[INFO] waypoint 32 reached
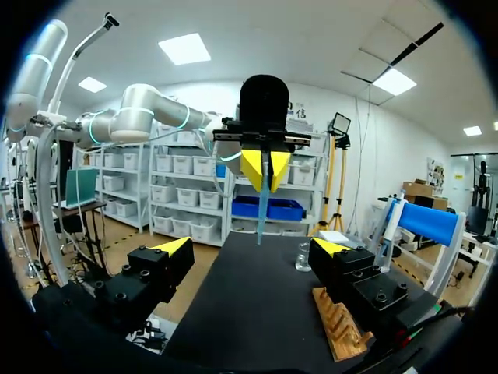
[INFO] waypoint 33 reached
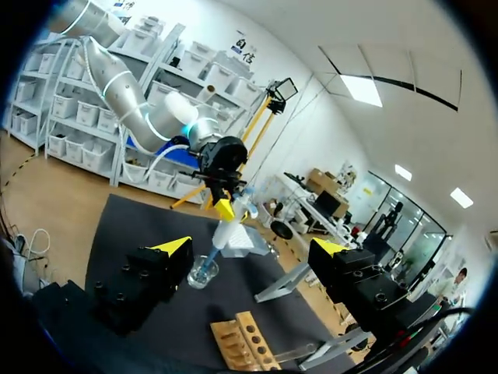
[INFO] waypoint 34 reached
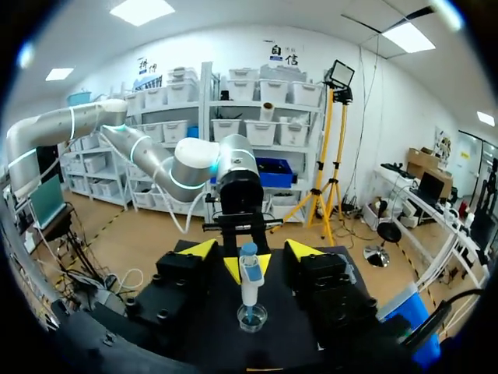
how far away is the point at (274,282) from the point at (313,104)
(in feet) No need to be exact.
A string stretched from the point at (313,104) to the point at (274,282) would measure 5 feet.
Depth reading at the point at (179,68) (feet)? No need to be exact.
The distance from the camera to the point at (179,68) is 4 feet.
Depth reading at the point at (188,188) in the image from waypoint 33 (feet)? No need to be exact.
The estimated depth of the point at (188,188) in the image from waypoint 33 from the camera is 6 feet.
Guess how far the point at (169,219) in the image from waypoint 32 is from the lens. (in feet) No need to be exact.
Looking through the camera, the point at (169,219) in the image from waypoint 32 is about 7 feet away.
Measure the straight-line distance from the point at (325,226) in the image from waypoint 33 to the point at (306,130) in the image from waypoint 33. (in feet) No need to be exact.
As the crow flies, the point at (325,226) in the image from waypoint 33 to the point at (306,130) in the image from waypoint 33 is 6 feet.
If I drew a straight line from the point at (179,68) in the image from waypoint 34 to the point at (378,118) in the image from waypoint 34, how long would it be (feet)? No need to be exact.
The segment joining the point at (179,68) in the image from waypoint 34 and the point at (378,118) in the image from waypoint 34 has a length of 9 feet.
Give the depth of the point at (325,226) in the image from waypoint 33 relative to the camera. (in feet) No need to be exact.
The point at (325,226) in the image from waypoint 33 lies at roughly 6 feet from the camera.
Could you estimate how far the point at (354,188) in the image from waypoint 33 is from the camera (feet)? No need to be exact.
The depth at the point at (354,188) in the image from waypoint 33 is 16 feet.
